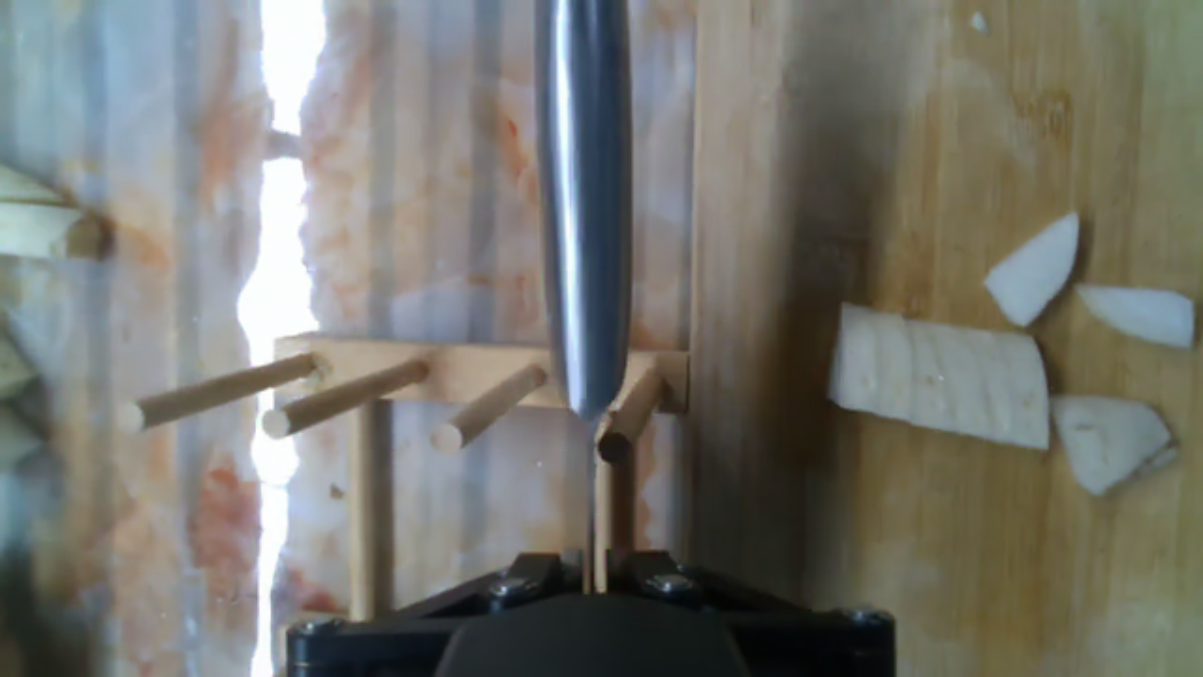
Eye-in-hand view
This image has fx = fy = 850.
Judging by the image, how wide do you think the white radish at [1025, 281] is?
roughly 1.8 cm
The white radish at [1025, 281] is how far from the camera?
roughly 26.8 cm
